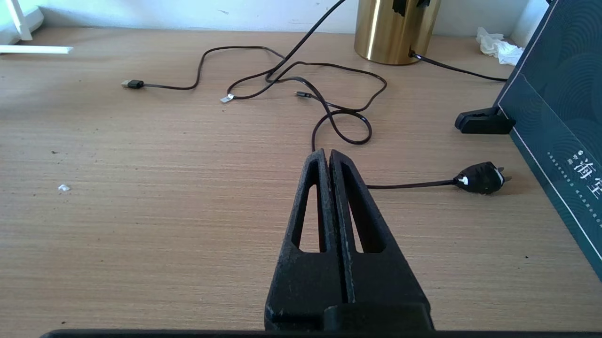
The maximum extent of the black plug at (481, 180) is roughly 4.5 cm.
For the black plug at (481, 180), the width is 3.1 cm.
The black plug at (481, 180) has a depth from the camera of 30.0 cm.
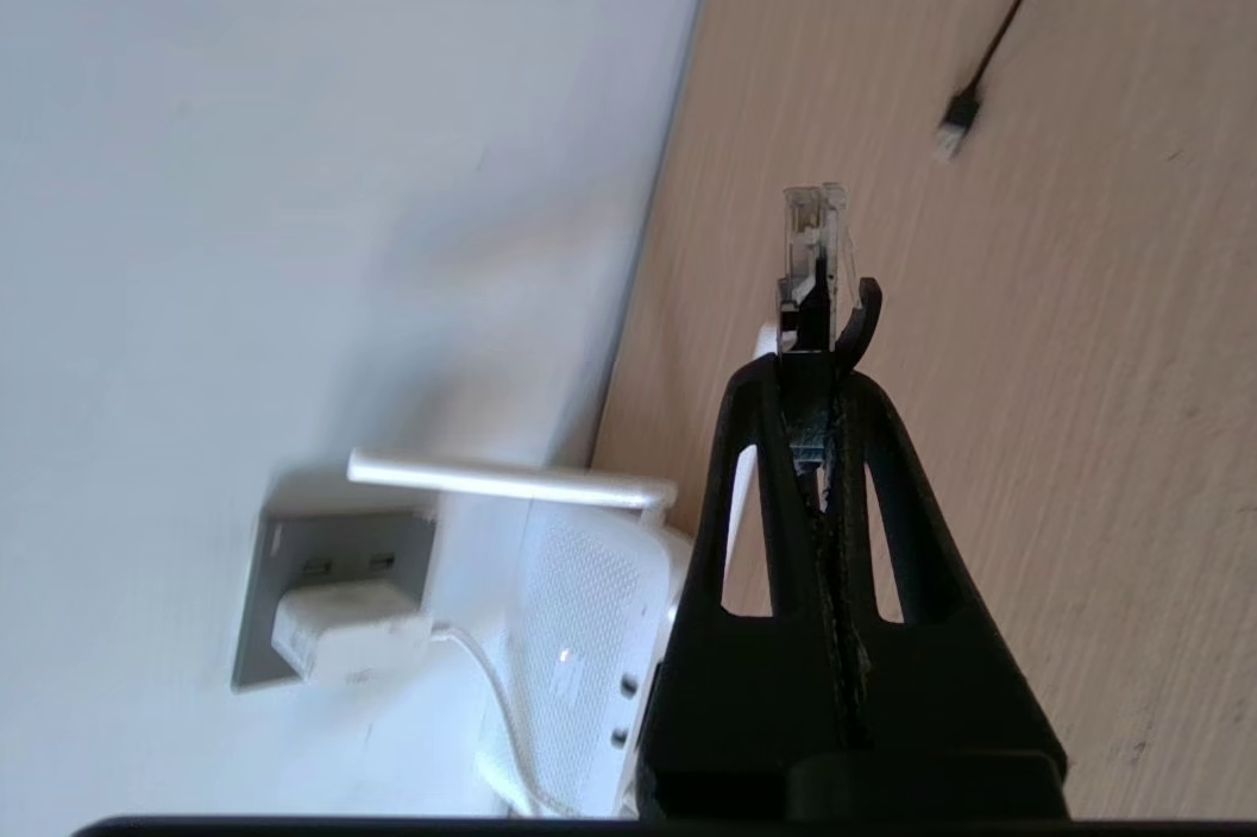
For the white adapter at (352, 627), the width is 5.0 cm.
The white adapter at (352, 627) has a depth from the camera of 36.8 cm.
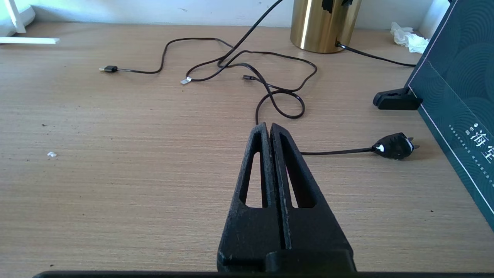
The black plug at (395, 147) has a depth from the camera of 30.1 cm.
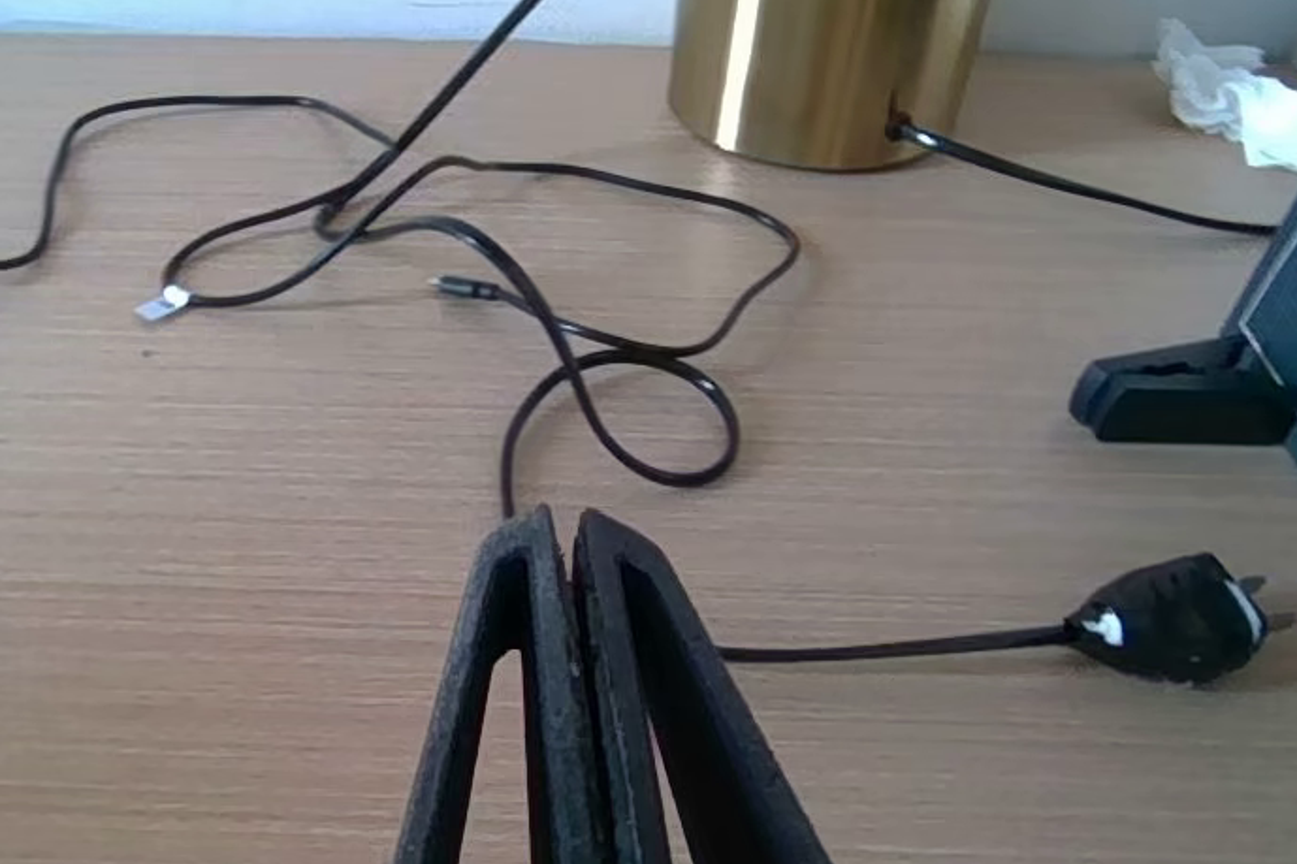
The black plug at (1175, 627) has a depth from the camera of 30.3 cm.
